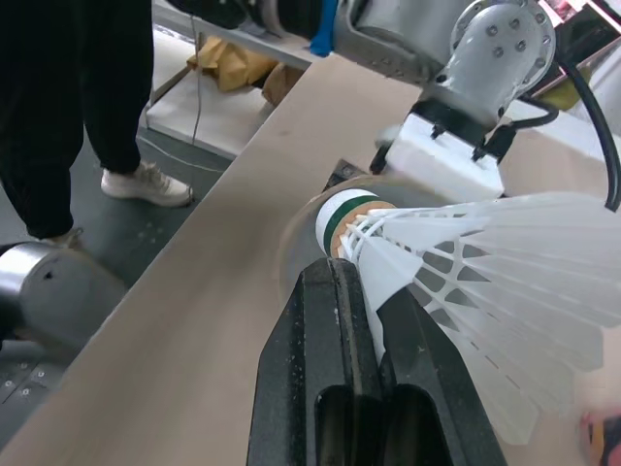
**Need to know the nearer one: the spot at pixel 464,38 or the spot at pixel 64,155.**
spot at pixel 464,38

**Pick the nearer of the spot at pixel 204,308 and the spot at pixel 342,329.**
spot at pixel 342,329

**The spot at pixel 115,184 vs the spot at pixel 118,69: how much deeper into the scene is the first (mm)? No need to be exact. Number only.**
369

